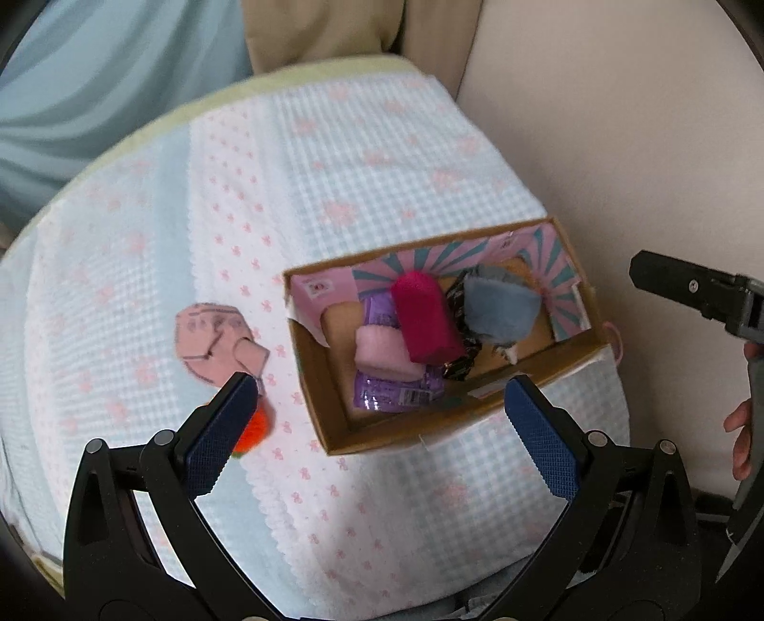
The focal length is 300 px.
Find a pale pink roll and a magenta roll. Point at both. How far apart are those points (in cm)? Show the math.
Pale pink roll: at (382, 354), depth ≈ 30.2 cm
Magenta roll: at (425, 320), depth ≈ 29.7 cm
Gap across the image ≈ 5.6 cm
Depth gap = 30.2 - 29.7 = 0.5 cm
Straight-line distance = sqrt(gap across the image^2 + depth gap^2) = sqrt(5.6^2 + 0.5^2) = 5.6 cm
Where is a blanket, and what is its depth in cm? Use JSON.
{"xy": [358, 158], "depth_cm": 42.6}
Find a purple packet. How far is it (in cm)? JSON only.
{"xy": [392, 392], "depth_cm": 31.7}
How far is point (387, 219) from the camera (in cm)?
39.4
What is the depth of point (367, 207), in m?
0.399
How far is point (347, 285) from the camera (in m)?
0.317
